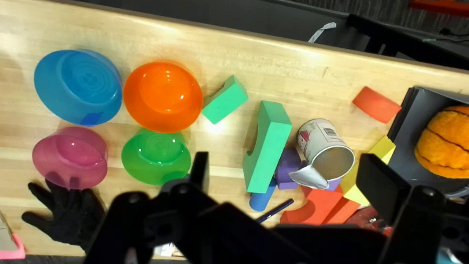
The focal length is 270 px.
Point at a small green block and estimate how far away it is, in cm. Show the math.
Pixel: (225, 102)
Opposite edges: (207, 119), (242, 84)
Apparent size = sqrt((242 - 207)^2 + (119 - 84)^2) = 49 px
Physical size: about 7.8 cm
Depth = focal length * physical size / apparent size = 270 * 7.8 / 49 = 43.0 cm
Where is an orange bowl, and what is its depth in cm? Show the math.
Pixel: (163, 96)
Opposite edges: (132, 72), (194, 122)
Apparent size = sqrt((194 - 132)^2 + (122 - 72)^2) = 80 px
Physical size: about 11.7 cm
Depth = focal length * physical size / apparent size = 270 * 11.7 / 80 = 39.5 cm
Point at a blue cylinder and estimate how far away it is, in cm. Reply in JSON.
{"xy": [263, 198], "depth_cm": 54.7}
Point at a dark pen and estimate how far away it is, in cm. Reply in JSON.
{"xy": [276, 210], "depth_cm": 61.4}
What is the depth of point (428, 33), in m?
1.362
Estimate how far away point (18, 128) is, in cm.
45.7
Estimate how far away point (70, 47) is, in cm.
39.6
